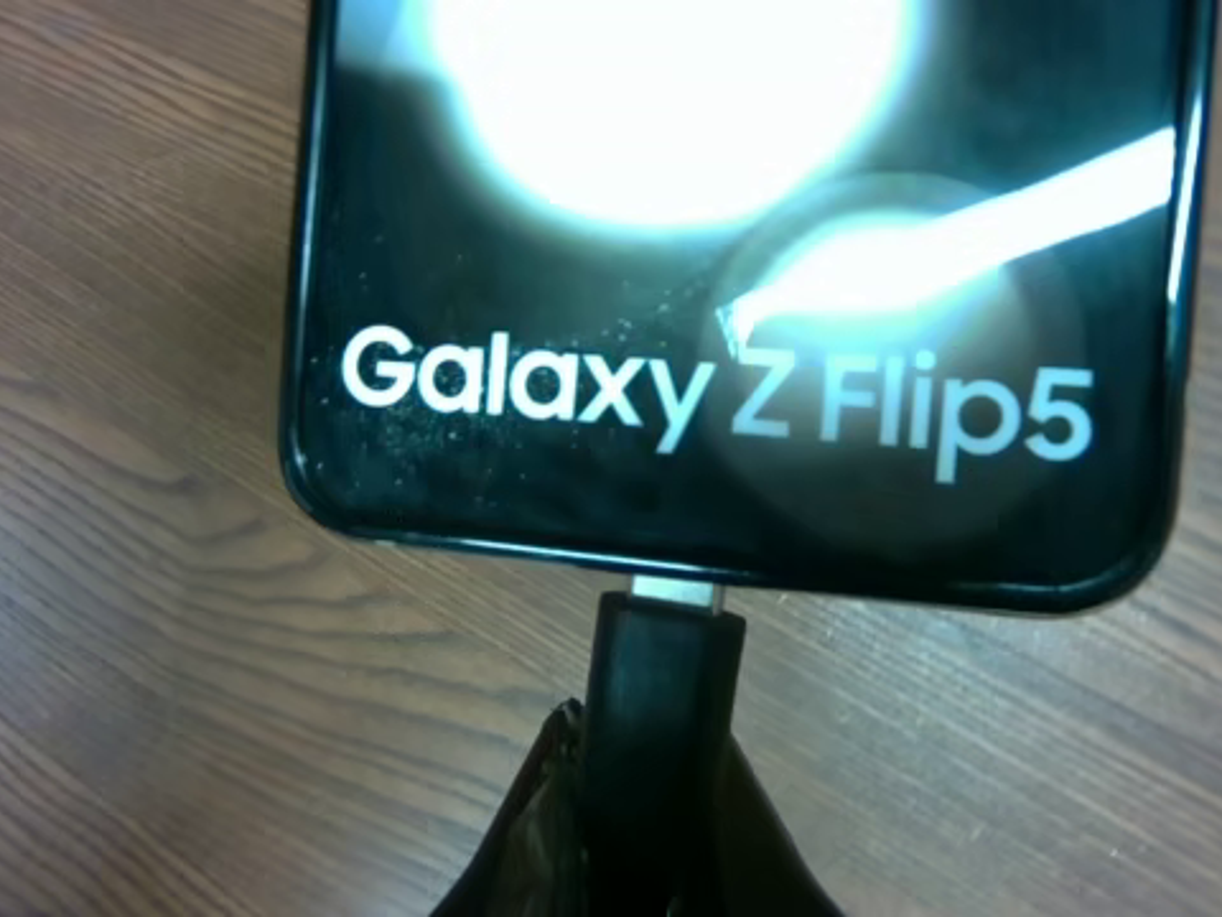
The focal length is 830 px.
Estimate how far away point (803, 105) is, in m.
0.067
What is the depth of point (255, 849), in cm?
30.5
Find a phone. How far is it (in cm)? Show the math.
Position in the image: (749, 253)
Edge pixels: (296, 241), (1189, 312)
Apparent span = √((1189 - 296)² + (312 - 241)²) = 896 px
Physical span ≈ 7.5 cm
Depth = focal length × physical span / apparent span = 830 × 7.5 / 896 = 6.9 cm
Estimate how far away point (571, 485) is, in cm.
7.1
